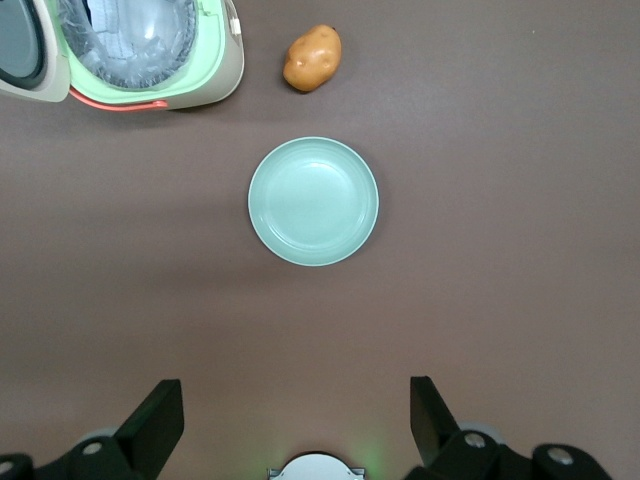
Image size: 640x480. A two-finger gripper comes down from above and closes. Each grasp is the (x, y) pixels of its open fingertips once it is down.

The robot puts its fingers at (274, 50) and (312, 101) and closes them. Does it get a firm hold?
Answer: No

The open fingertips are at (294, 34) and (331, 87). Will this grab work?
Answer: Yes

